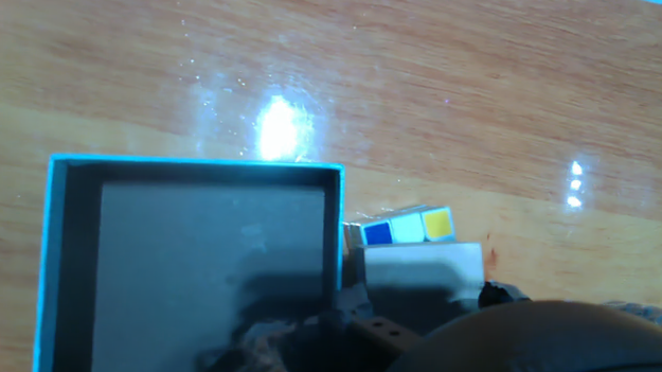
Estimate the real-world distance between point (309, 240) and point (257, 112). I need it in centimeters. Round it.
9 cm.

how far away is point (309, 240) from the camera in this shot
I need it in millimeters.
319 mm.

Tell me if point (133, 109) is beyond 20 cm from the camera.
Yes.

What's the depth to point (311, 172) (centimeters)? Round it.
27 cm.

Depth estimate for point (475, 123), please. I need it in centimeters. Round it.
34 cm.

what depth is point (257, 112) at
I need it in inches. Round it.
13 in.

